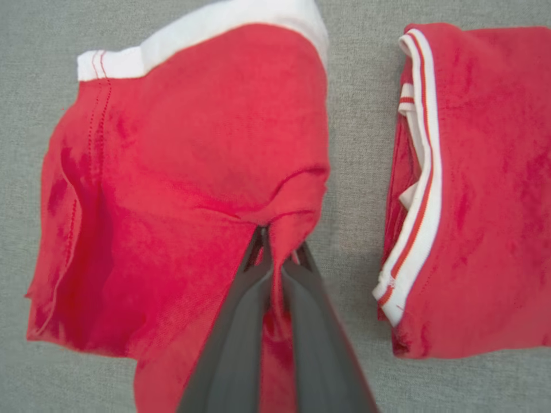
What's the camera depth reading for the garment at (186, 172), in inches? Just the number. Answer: 4.9
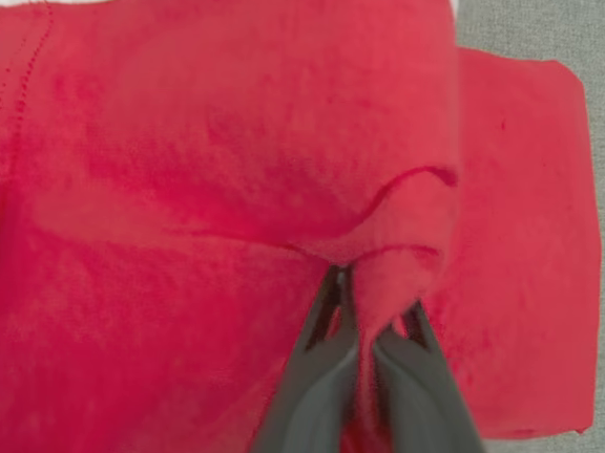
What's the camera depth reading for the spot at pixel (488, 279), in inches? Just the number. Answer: 8.6
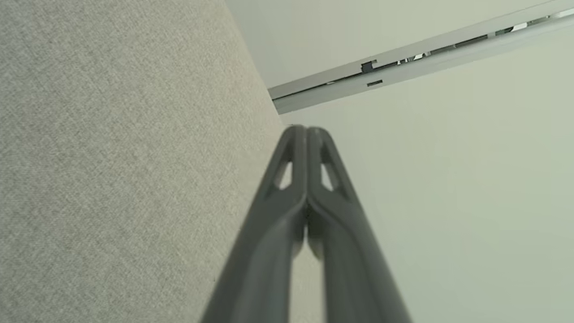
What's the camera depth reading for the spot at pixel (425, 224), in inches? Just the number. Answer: 41.7
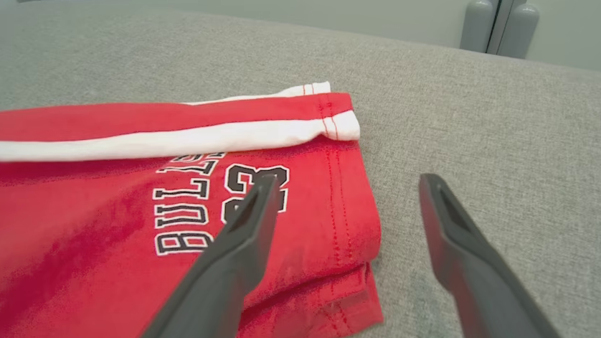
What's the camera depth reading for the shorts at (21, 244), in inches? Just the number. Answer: 6.2
